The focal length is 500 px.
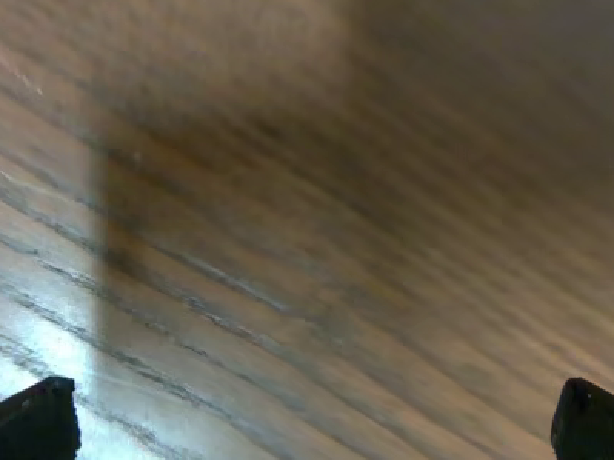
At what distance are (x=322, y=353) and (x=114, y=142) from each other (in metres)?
0.074

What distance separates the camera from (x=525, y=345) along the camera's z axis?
5.60 inches

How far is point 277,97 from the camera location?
122 millimetres

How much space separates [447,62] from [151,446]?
0.410 feet

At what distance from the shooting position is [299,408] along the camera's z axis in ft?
0.439

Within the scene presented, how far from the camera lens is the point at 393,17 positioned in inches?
4.88

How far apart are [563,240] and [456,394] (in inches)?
2.09

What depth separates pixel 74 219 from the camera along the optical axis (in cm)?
11.8

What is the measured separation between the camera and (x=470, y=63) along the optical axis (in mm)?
129

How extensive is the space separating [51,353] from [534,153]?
13.5 cm

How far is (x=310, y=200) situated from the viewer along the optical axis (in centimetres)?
12.7

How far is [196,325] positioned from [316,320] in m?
0.031

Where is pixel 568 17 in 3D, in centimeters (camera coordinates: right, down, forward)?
(6.9, -5.6, 13.1)

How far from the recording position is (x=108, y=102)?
0.116 meters

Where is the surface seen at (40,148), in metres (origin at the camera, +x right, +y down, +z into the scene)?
(-0.061, -0.019, 0.115)

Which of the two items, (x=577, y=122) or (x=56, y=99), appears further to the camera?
(x=577, y=122)

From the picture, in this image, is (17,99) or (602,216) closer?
(17,99)

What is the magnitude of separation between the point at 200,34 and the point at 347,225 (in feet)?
0.191

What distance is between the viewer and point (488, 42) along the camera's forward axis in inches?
5.07

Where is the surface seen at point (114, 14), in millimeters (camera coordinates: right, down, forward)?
(-44, -49, 114)
